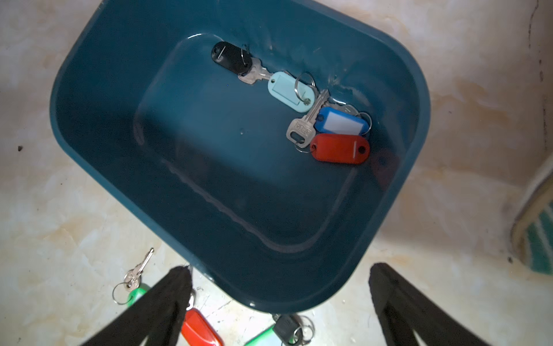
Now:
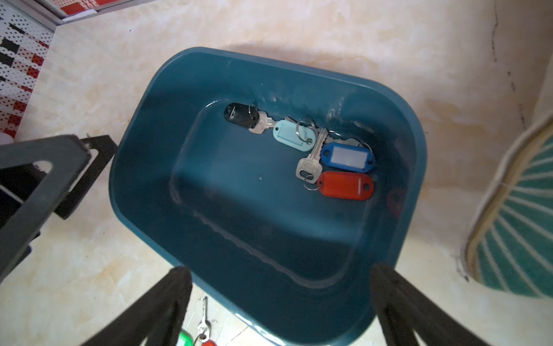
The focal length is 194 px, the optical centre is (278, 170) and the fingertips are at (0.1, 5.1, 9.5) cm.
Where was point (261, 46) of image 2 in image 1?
out of view
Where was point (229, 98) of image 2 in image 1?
[218, 35]
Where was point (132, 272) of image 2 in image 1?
[99, 231]
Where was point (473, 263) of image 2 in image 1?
[521, 244]
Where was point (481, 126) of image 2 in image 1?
[504, 113]
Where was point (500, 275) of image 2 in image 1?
[551, 259]
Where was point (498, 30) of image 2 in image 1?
[537, 14]
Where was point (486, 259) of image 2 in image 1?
[539, 242]
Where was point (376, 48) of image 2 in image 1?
[410, 11]
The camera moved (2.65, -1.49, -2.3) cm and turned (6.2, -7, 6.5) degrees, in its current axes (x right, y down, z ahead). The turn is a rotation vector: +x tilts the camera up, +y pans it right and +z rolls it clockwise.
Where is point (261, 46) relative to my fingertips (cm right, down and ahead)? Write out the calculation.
In image 1: out of view, so can't triangulate
Estimated depth ≈ 24.8 cm
Right of the camera ≈ -2.2 cm
Down from the camera ≈ -14.7 cm
Offset = (right, down, depth) − fingertips = (-2.2, -14.7, 24.8) − (0.1, 5.1, 9.5) = (-2.3, -19.8, 15.3) cm
Between the fingers? no
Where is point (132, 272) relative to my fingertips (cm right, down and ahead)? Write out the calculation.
In image 1: (99, 231)
Lens distortion: small
Without the rotation = (99, 231) rotated by (-6.2, 7, -6.5) degrees = (141, 266)
Disparity in x = 141 − 132 = 9 px, too small to triangulate
Estimated depth ≈ 23.5 cm
Right of the camera ≈ -17.8 cm
Down from the camera ≈ 11.6 cm
Offset = (right, down, depth) − fingertips = (-17.8, 11.6, 23.5) − (0.1, 5.1, 9.5) = (-17.9, 6.5, 14.0) cm
Between the fingers? no
